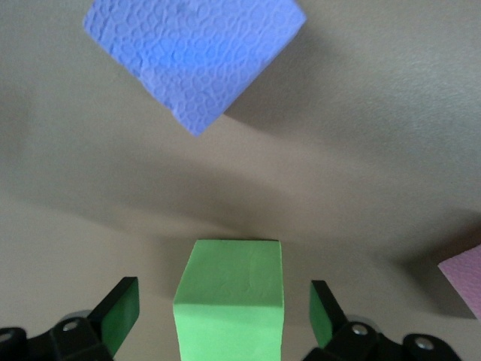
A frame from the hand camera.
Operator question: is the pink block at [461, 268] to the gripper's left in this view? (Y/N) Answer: N
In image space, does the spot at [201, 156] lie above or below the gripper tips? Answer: above
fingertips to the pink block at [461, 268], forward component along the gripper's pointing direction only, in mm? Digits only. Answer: 22
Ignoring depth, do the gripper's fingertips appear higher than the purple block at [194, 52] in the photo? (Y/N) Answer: N
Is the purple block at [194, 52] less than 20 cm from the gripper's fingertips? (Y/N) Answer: Y
